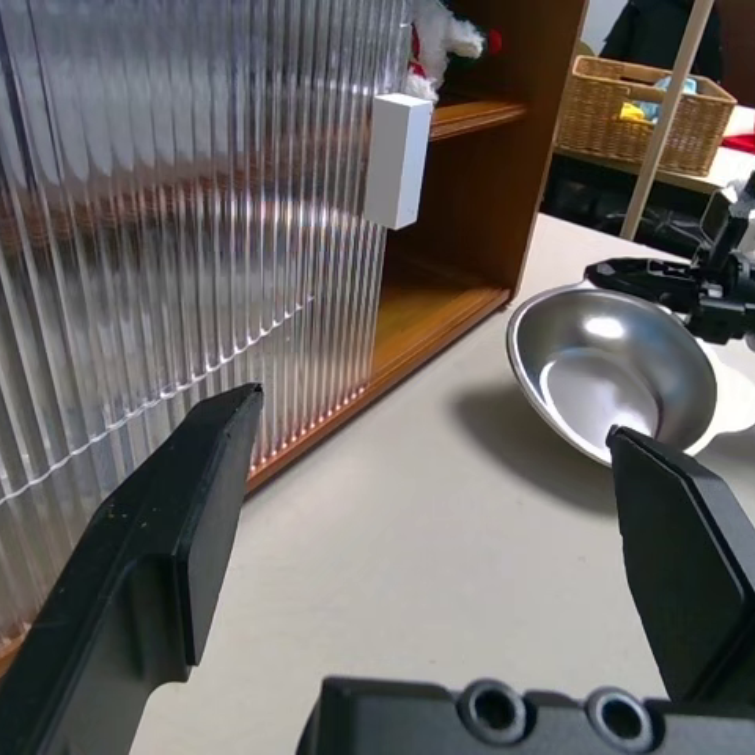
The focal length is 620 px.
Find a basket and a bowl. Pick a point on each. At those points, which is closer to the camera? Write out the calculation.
Basket: at (601, 85), depth ~ 105.5 cm
Bowl: at (601, 360), depth ~ 42.0 cm
Compare the depths: 42.0 < 105.5
Answer: bowl
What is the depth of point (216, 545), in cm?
8.2
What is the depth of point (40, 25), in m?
0.15
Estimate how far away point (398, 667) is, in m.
0.25
